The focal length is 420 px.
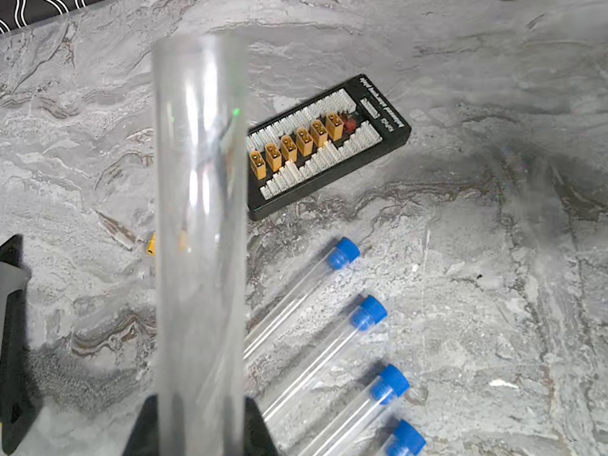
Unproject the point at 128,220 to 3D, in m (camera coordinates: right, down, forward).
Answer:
(-0.148, -0.006, 0.327)

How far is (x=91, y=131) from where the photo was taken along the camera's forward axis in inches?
14.31

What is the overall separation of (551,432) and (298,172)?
8.25 inches

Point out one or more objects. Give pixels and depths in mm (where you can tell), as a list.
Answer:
- long clear see-through tube [198, 225]
- grey marble table [585, 450]: 284 mm

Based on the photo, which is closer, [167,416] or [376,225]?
[167,416]

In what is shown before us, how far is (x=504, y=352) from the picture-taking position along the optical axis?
0.992 ft

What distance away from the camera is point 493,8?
433 millimetres

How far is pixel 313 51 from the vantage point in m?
0.409

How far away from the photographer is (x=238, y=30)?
1.383 feet

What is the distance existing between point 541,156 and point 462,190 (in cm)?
6.6

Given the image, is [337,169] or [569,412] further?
[337,169]

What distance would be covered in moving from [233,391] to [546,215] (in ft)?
1.061

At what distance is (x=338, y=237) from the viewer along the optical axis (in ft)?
1.081

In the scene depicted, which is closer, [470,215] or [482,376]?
[482,376]

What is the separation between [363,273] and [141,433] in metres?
0.250

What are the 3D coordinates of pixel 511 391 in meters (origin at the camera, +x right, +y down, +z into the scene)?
(0.117, 0.089, 0.294)

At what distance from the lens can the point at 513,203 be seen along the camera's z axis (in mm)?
346

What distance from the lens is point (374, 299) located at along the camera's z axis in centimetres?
29.7
